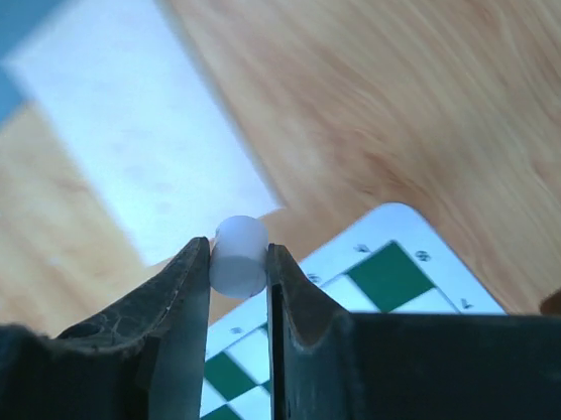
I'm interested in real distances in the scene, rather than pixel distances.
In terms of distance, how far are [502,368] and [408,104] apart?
7.80 inches

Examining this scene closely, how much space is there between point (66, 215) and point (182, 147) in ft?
0.372

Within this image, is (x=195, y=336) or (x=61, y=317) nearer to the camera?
(x=195, y=336)

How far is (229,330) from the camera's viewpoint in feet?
0.991

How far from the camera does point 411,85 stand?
21.1cm

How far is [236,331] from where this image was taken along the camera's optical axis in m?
0.301

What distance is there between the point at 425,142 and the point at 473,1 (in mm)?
66

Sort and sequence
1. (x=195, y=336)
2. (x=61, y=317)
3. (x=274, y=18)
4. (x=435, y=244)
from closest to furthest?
(x=195, y=336)
(x=274, y=18)
(x=435, y=244)
(x=61, y=317)

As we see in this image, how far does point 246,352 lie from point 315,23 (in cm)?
21.8

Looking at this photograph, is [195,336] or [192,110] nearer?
[195,336]

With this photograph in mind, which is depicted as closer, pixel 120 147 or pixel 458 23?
pixel 458 23

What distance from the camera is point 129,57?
0.238 m

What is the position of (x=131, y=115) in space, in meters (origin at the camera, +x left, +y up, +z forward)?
(0.089, 0.057, 0.252)

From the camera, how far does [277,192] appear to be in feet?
0.824

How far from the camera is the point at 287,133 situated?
236 mm

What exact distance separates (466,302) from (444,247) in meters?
0.037

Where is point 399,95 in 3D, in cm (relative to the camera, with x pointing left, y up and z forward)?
(-5.8, 5.6, 21.4)

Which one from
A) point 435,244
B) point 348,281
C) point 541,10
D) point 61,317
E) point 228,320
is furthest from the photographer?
point 61,317

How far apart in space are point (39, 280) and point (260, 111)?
23.4cm

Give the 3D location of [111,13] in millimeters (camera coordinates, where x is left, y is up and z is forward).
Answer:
(94, 109, 231)

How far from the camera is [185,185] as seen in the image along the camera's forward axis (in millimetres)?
263

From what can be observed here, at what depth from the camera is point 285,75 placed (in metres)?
0.224

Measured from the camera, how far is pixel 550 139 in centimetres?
20.6
